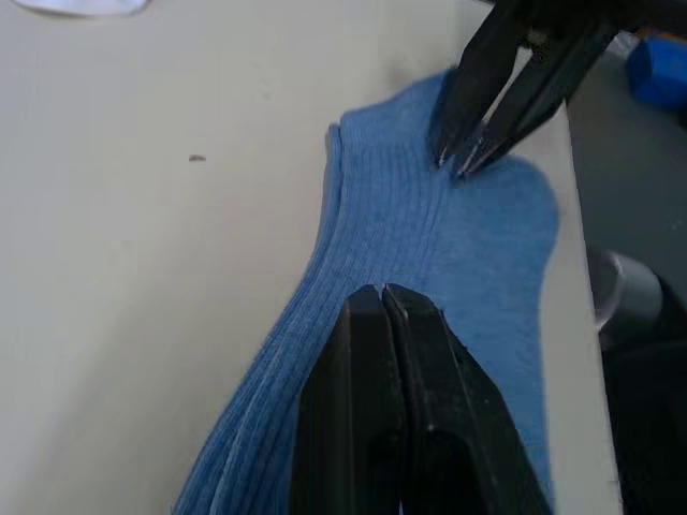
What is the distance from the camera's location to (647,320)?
31.3 centimetres

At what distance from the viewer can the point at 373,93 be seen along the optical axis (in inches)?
8.48

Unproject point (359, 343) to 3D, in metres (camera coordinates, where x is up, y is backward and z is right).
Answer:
(-0.014, -0.068, 0.002)

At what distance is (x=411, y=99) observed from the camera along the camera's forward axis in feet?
0.630

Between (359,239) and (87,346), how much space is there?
0.086 meters

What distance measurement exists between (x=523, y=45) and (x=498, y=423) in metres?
0.146

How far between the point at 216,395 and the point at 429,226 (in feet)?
0.279

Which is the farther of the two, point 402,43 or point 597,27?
point 402,43

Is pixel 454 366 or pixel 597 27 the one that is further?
pixel 597 27

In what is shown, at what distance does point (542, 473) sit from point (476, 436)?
8.4 centimetres

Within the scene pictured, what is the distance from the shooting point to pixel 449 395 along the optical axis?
0.061 m

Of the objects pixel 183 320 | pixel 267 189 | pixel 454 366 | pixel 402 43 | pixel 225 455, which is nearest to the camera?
pixel 454 366

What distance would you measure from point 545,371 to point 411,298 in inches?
3.25

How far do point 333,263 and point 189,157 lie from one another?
79 mm

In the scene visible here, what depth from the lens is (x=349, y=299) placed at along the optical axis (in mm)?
83

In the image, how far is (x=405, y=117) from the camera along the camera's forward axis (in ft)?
0.585

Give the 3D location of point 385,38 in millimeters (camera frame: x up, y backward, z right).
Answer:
(133, -256, 25)

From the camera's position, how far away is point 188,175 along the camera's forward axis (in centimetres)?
16.3

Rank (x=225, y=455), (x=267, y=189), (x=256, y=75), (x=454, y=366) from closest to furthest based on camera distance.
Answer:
1. (x=454, y=366)
2. (x=225, y=455)
3. (x=267, y=189)
4. (x=256, y=75)

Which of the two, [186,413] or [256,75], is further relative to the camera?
[256,75]

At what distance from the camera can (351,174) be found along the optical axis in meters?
0.164

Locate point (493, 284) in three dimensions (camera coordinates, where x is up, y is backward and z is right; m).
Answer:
(-0.010, -0.142, 0.050)

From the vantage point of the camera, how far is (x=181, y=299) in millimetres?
131
